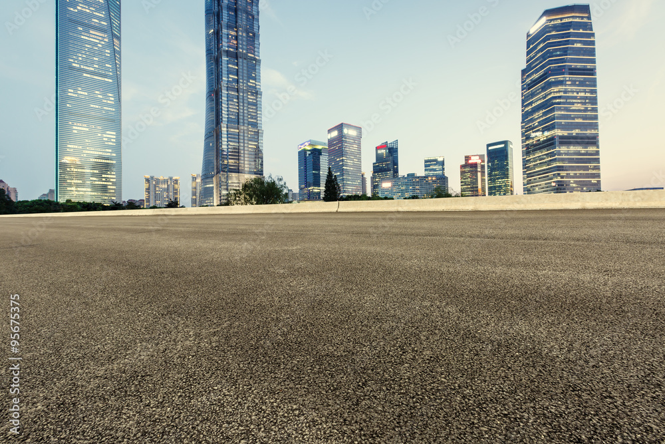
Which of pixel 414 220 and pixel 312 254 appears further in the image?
pixel 414 220

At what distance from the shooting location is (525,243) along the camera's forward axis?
516 cm

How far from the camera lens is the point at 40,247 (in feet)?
22.6

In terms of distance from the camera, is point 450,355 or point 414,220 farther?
point 414,220

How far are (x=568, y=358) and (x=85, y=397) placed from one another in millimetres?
2313

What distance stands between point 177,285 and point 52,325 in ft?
3.67

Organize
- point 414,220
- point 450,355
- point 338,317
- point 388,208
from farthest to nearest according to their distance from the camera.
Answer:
1. point 388,208
2. point 414,220
3. point 338,317
4. point 450,355

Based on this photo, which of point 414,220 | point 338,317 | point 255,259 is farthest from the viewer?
point 414,220

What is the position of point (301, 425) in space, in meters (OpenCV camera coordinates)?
(-0.11, 0.75, 1.08)

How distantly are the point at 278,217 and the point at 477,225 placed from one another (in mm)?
10882

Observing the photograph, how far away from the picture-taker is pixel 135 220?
749 inches

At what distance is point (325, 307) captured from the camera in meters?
2.37

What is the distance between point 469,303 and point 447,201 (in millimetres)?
14607

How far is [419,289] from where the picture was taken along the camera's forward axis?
2.79m

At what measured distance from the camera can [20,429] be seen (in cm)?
113

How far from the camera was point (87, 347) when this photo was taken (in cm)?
178

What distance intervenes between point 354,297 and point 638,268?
3.38 meters

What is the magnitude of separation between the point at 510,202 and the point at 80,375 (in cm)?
1617

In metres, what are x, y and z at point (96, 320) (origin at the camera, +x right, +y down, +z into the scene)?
(-1.79, 0.75, 2.23)

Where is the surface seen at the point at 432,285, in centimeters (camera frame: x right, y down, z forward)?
(99, 63, 290)

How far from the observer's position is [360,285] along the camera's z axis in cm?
298

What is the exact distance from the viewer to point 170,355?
166cm

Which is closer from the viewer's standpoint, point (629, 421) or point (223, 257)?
point (629, 421)
